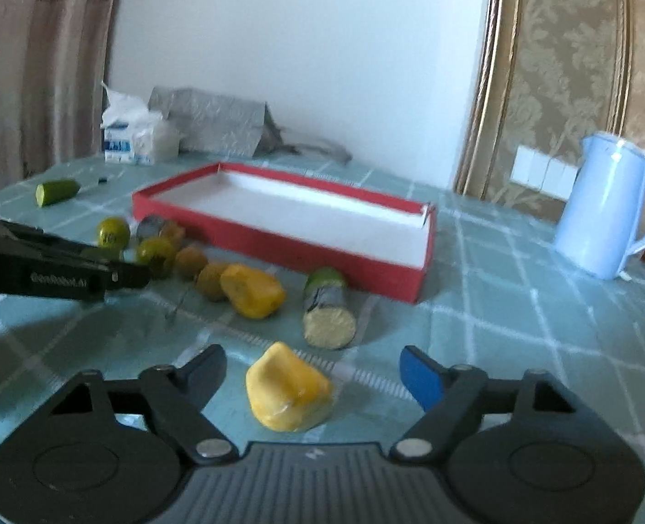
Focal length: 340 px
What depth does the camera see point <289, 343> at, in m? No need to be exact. Roughly 0.22 meters.
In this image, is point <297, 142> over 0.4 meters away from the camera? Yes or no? Yes.
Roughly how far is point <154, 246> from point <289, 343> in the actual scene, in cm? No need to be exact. Roughly 14 centimeters.
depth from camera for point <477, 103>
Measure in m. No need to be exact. Roughly 0.66 meters.
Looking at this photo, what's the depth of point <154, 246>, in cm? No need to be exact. Roughly 25 centimeters.
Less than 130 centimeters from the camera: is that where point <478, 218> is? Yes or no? Yes.
